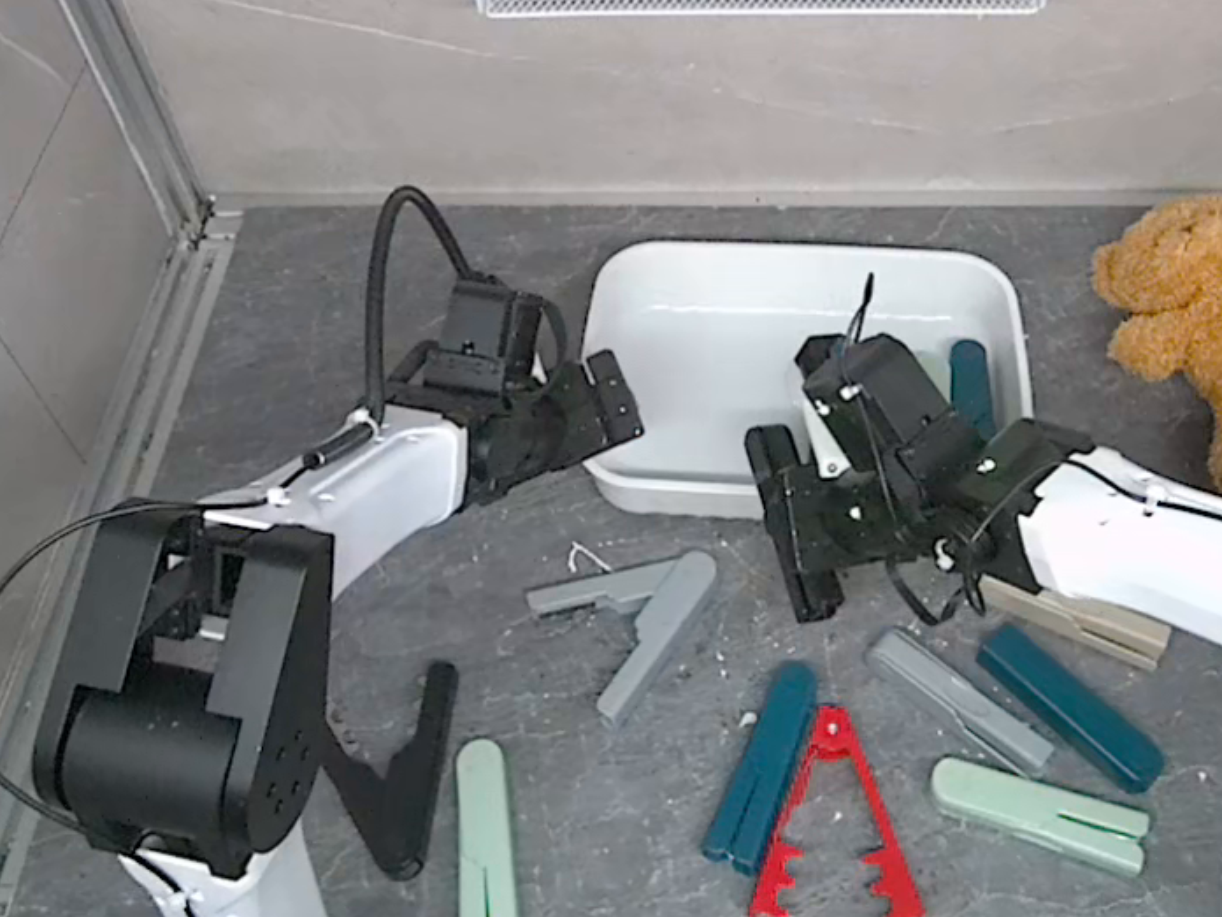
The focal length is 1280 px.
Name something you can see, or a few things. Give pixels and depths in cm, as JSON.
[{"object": "grey closed pliers", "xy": [987, 717], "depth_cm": 87.4}, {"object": "red open pliers", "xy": [833, 735], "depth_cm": 87.6}, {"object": "teal closed pliers", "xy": [748, 823], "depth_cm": 84.2}, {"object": "grey open pliers", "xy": [664, 596], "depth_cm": 94.8}]
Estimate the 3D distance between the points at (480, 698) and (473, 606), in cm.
7.4
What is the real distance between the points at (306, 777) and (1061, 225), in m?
0.887
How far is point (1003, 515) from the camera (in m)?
0.626
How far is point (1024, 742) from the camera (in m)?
0.862
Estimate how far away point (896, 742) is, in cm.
89.8
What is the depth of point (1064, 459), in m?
0.645
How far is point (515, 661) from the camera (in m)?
0.940
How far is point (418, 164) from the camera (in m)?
1.243
